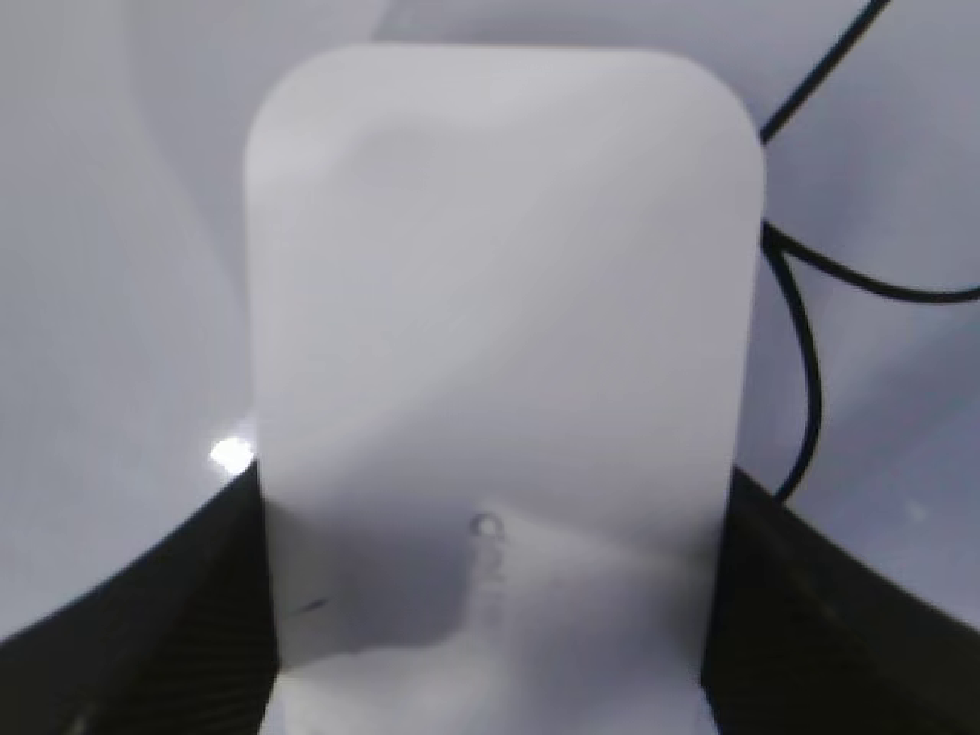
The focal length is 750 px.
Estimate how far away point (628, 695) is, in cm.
10.4
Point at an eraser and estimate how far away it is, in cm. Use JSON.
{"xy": [498, 307], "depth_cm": 9.0}
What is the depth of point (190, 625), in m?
0.074
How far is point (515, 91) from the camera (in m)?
0.083
